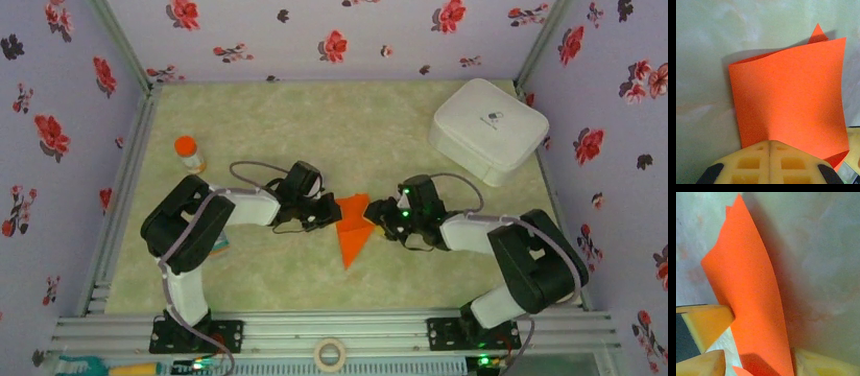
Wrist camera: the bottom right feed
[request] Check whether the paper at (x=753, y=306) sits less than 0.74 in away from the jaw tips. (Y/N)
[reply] N.
